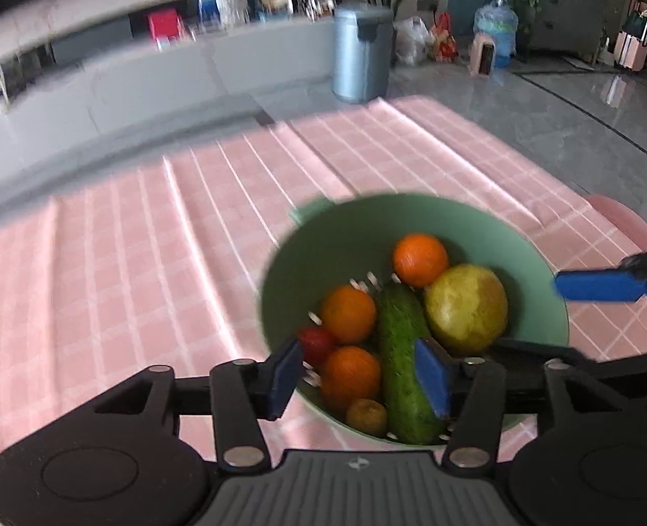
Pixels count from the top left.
(1) How far does point column 136, row 308 lie from the point of view of this shot, in m? Leave out the unit.
Solution: 0.31
(2) Given point column 620, row 76 and point column 530, row 155, return the one farther from the camera.
Solution: point column 620, row 76
(3) In this picture, how far from the camera is point column 489, row 47, in m? Leave out the unit.
Solution: 1.68
(4) How far is it from point column 173, row 275 over to point column 466, row 245, in m? Leave out the unit.
Solution: 0.26
(5) How far is point column 62, row 117 from where the picture was taken, in m? Leave out the unit.
Solution: 1.22
